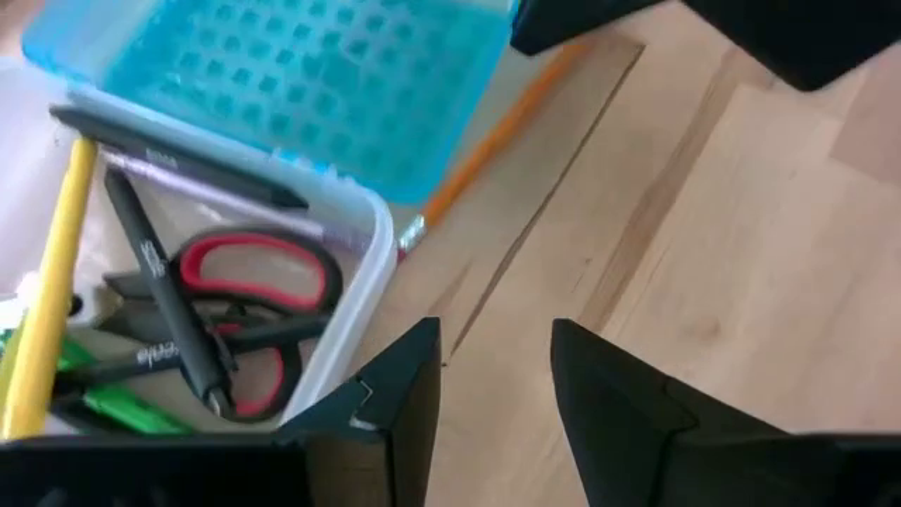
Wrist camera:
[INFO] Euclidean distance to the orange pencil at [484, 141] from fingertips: 126 mm
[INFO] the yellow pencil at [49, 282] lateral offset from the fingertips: 173 mm to the left
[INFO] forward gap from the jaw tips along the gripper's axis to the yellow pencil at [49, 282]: 70 mm
